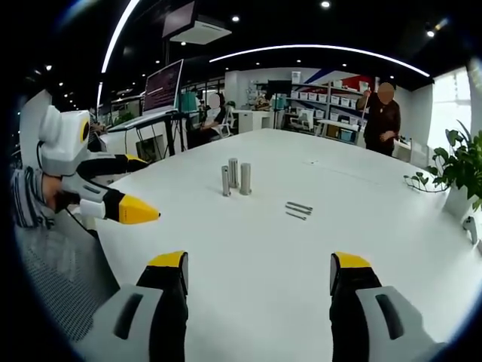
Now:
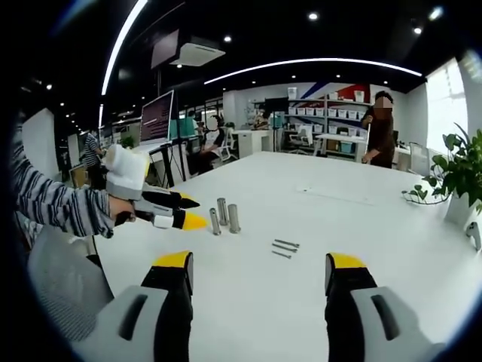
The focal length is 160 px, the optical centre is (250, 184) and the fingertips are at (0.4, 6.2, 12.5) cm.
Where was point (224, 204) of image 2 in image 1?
[236, 164]
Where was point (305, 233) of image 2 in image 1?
[316, 199]
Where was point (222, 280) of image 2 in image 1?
[235, 240]
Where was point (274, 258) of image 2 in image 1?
[288, 219]
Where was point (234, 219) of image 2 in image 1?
[246, 179]
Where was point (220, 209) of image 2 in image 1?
[231, 170]
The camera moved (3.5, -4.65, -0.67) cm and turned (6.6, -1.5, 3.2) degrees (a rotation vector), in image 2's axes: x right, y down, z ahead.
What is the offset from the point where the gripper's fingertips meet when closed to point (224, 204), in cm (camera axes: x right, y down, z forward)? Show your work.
Match in image 1: (236, 164)
Lens distortion: small
Without the rotation = (236, 164) rotated by (-6.6, 1.5, -3.2) degrees = (240, 183)
Shift in y = 183 - 204 = -21 px
Pixels from centre = 183 - 184 = -1 px
Depth = (focal length × move down - pixels from centre × move ahead) / shift = (160 × (-4.65) - (-1) × (-0.67)) / (-21) = (-744 - 0.67) / (-21) = -744.67 / (-21) = 35.5 cm
Right of the camera = (x - centre x) × depth / focal length = (224 - 250) × 35.5 / 160 = -5.8 cm
Down from the camera = (y - centre y) × depth / focal length = (204 - 184) × 35.5 / 160 = 4.4 cm
Offset = (right, down, depth) - fingertips = (-5.8, 4.4, 35.5) - (0.4, 6.2, 12.5) = (-6.2, -1.8, 23.0) cm
Between the fingers? no
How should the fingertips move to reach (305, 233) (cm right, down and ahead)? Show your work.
Match in image 1: (316, 199)
Lens distortion: too large to triangulate
Estimated depth ≈ 32.4 cm
Right of the camera ≈ 12.1 cm
Down from the camera ≈ 10.7 cm
Offset = (right, down, depth) - fingertips = (12.1, 10.7, 32.4) - (0.4, 6.2, 12.5) = (11.7, 4.5, 19.9) cm
Between the fingers? no
